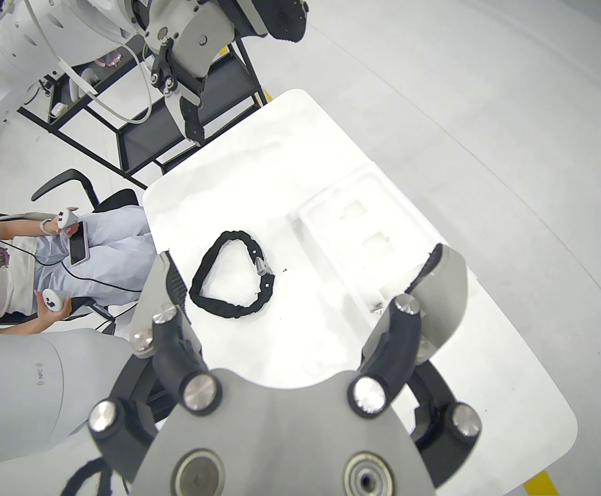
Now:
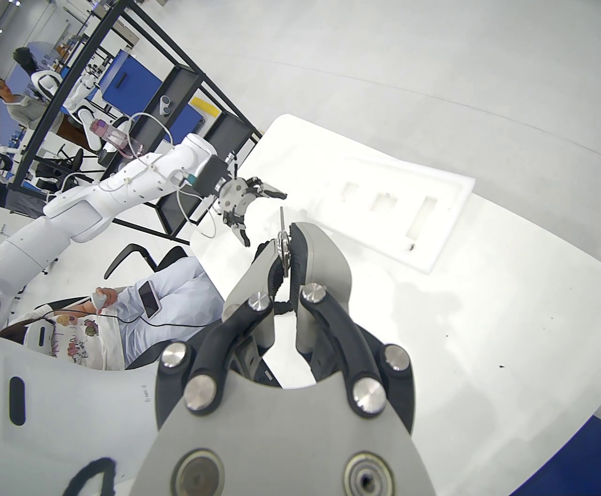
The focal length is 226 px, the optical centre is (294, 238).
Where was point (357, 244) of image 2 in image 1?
[330, 270]
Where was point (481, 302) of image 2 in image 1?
hidden
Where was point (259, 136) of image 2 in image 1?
[263, 101]
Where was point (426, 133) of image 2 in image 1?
[426, 165]
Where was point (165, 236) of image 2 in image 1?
[119, 171]
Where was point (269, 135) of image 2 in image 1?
[276, 105]
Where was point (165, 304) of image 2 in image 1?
[95, 255]
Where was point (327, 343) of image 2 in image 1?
on the gripper
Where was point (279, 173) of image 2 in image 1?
[272, 156]
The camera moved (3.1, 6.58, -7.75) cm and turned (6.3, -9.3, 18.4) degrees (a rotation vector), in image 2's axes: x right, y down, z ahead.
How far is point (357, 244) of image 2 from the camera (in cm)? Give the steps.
Same point in image 1: (330, 270)
Lens distortion: small
With the camera's turn undone = (330, 270) rotated by (-6.3, 9.3, -18.4) degrees = (383, 277)
Parallax in y = 277 - 244 = 33 px
Pixels from centre = 277 - 238 = 39 px
Depth = (focal length * move down - pixels from centre * move ahead) / parallax = (226 * 6.58 - 39 * (-7.75)) / 33 = (1487.08 - (-302.25)) / 33 = 1789.33 / 33 = 54.2 cm
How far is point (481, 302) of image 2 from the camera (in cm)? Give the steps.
Same point in image 1: hidden, so can't triangulate
Depth by eye: about 39.0 cm
